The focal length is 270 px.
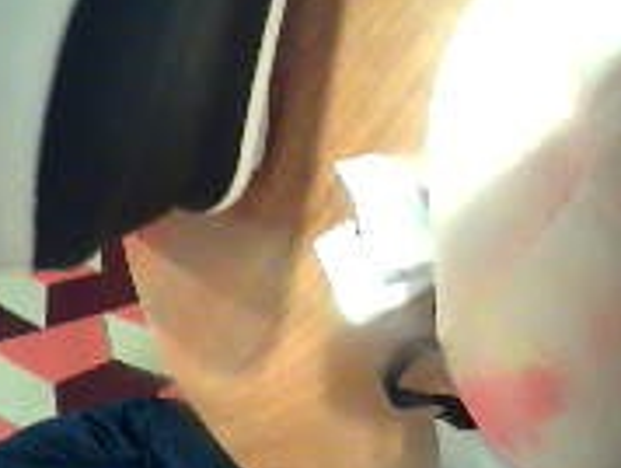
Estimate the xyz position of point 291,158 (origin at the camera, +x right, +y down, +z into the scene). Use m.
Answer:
(-0.008, -0.034, 0.120)

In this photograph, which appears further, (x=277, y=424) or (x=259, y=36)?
(x=277, y=424)

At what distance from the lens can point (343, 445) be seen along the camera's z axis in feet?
0.372

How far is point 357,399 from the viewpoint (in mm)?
110

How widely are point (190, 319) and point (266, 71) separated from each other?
0.154 meters

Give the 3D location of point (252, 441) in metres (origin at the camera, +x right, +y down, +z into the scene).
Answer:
(-0.032, 0.131, 0.143)

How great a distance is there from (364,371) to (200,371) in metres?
0.116

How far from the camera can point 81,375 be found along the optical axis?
0.757 meters

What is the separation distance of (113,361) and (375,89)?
130.5 cm

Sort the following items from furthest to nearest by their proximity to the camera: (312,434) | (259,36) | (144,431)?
(144,431), (312,434), (259,36)

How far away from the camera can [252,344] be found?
0.137 meters

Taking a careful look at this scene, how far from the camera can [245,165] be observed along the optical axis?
3.82 inches

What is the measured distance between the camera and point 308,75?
0.113 meters

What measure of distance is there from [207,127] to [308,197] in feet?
0.173

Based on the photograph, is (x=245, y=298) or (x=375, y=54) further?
(x=245, y=298)

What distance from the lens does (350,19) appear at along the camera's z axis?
100mm

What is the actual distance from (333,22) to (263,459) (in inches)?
9.69

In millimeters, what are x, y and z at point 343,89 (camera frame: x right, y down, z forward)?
(15, -61, 105)

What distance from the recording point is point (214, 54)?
0.227 feet

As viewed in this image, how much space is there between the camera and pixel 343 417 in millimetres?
113

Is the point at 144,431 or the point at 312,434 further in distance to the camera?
the point at 144,431

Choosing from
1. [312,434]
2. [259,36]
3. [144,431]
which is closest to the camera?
[259,36]
